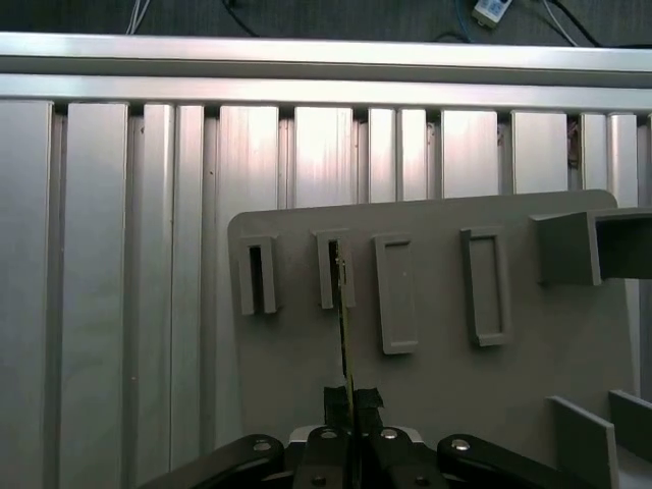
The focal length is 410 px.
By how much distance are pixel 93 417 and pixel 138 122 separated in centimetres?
15.7

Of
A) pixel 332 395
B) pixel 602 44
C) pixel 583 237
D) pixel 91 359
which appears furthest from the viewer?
pixel 602 44

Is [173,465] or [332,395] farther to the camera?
[173,465]

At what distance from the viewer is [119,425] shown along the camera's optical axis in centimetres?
20.6

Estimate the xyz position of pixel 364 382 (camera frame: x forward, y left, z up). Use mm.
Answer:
(204, -20, -67)

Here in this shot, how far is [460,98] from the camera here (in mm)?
220

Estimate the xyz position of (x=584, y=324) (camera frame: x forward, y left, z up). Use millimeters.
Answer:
(211, -137, -39)

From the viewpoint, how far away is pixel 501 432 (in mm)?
207

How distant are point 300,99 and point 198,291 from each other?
11.6cm

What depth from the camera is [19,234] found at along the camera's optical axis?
0.21 meters

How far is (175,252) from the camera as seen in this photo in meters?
0.21

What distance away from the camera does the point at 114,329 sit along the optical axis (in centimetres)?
20.9

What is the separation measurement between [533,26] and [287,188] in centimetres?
121.4

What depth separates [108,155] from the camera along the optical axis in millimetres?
213

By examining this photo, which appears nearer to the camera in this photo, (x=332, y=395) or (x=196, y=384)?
(x=332, y=395)

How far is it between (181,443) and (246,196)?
5.25 inches

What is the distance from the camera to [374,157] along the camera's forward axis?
217mm

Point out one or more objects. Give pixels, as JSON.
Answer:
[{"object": "ram", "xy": [345, 326]}]
